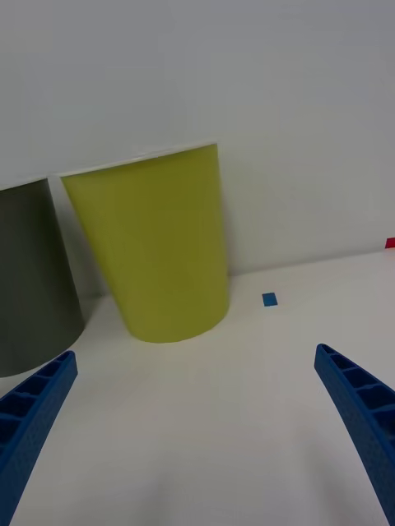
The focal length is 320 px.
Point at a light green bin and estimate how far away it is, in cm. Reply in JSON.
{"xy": [155, 247], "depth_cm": 36.0}
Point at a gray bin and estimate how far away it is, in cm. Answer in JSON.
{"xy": [28, 275], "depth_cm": 39.0}
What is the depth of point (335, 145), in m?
0.483
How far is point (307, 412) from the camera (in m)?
0.281
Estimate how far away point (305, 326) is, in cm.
39.5
